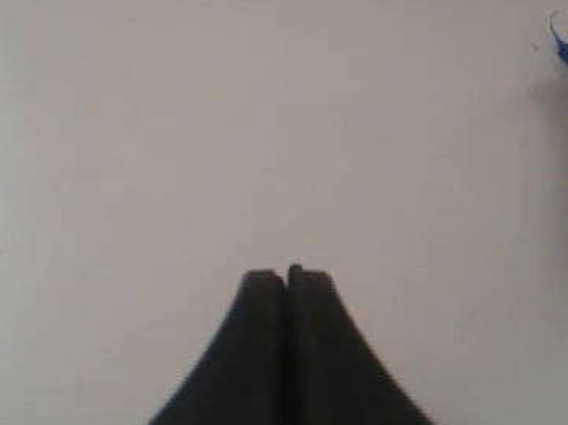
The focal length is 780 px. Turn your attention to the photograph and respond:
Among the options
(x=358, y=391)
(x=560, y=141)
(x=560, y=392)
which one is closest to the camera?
(x=358, y=391)

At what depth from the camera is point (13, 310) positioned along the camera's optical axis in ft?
0.890

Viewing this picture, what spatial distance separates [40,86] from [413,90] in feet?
0.573

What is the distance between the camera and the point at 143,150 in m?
0.327

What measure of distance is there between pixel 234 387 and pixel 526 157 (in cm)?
28.9

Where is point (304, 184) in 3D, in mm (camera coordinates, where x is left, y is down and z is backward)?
(-9, -12, -324)

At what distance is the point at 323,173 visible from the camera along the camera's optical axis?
0.329 metres

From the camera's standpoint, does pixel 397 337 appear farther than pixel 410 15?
No

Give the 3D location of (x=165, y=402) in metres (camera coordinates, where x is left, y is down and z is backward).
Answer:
(0.037, 0.059, -0.255)

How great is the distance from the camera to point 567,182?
1.118 feet

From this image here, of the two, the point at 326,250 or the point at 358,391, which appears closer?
the point at 358,391

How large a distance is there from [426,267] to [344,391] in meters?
0.222

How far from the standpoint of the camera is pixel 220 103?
0.352 metres

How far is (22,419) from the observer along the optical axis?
0.247 metres

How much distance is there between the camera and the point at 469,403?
0.267m

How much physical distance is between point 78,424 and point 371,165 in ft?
0.516

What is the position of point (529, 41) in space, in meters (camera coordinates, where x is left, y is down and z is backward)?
(-0.130, -0.091, -0.409)

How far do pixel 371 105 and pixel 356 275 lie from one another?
100 mm

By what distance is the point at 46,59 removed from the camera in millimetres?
360

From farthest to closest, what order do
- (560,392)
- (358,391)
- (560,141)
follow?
(560,141) > (560,392) > (358,391)

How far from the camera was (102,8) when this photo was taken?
39.1cm

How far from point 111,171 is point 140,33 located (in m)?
0.095

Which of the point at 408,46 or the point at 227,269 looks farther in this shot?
the point at 408,46
